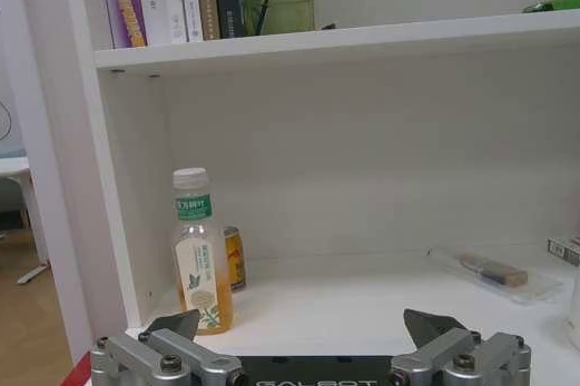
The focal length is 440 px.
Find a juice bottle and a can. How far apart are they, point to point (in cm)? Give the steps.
Juice bottle: at (197, 241), depth ≈ 51.0 cm
Can: at (235, 245), depth ≈ 64.1 cm
Offset across the image ≈ 3.3 cm
Depth offset = 64.1 − 51.0 = 13.1 cm
Distance = √(offset across the image² + depth offset²) = √(3.3² + 13.1²) = 13.5 cm
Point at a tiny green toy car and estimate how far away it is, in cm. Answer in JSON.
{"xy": [571, 0], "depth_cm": 48.8}
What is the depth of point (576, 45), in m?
0.678
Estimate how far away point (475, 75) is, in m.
0.695
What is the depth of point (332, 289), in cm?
64.6
